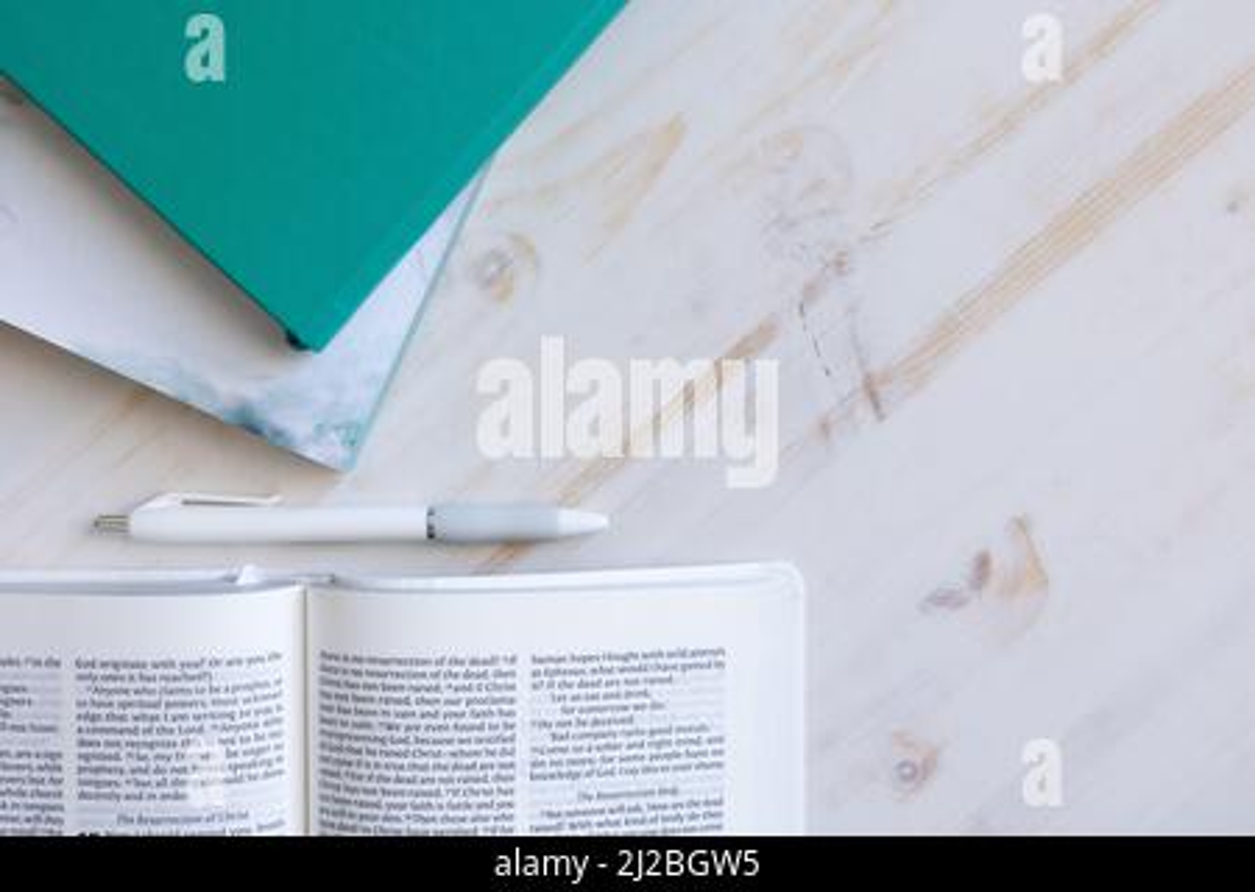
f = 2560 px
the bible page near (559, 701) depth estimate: 0.705 m
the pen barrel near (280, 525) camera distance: 0.709 m
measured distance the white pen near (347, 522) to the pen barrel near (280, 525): 0.019 m
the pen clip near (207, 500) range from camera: 0.713 m
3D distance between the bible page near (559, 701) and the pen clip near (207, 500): 0.113 m
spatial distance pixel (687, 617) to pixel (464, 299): 0.108 m
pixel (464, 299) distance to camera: 0.713 m
